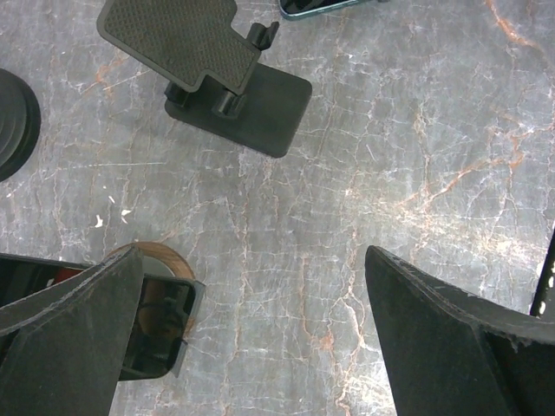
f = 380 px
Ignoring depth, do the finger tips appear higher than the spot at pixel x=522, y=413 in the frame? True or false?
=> true
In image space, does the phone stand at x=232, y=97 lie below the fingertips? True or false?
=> false
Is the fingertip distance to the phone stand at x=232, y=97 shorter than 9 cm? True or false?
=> false
